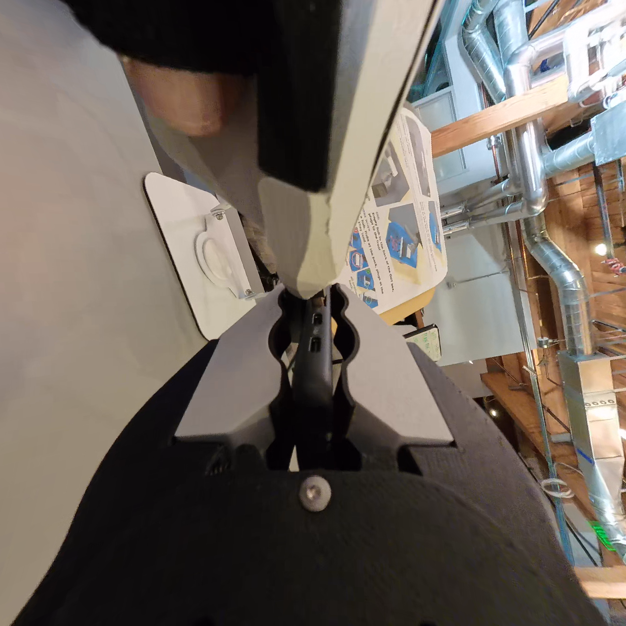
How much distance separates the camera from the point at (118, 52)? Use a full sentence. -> The point at (118, 52) sits 4.3 cm from the camera.
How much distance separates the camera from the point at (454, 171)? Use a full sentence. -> The point at (454, 171) sits 338.2 cm from the camera.
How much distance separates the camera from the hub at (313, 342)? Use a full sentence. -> The hub at (313, 342) sits 9.2 cm from the camera.
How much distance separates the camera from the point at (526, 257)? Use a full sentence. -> The point at (526, 257) sits 338.5 cm from the camera.
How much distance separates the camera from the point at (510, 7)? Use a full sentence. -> The point at (510, 7) sits 235.0 cm from the camera.
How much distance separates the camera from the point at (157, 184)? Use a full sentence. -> The point at (157, 184) sits 32.6 cm from the camera.
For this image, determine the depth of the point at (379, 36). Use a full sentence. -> The point at (379, 36) appears at a camera distance of 3.6 cm.
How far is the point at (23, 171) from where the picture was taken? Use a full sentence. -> The camera is separated from the point at (23, 171) by 19.8 cm.
